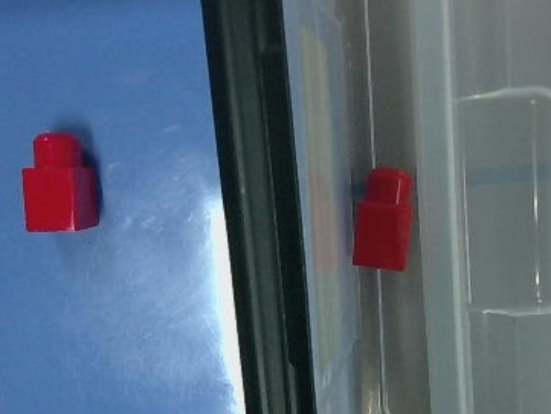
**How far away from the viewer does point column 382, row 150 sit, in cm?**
41.1

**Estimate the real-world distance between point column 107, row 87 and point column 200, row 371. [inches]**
7.0

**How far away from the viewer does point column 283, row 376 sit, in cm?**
25.1

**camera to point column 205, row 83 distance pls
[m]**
0.426

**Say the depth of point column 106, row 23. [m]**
0.431

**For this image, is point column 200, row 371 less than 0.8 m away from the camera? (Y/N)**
Y

